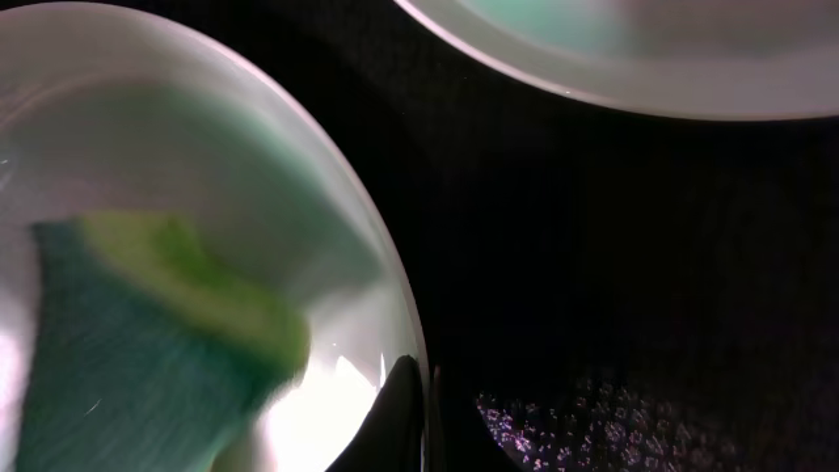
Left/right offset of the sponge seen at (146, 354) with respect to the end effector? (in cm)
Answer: left 7.6 centimetres
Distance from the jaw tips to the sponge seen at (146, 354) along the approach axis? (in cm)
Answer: 2.2 centimetres
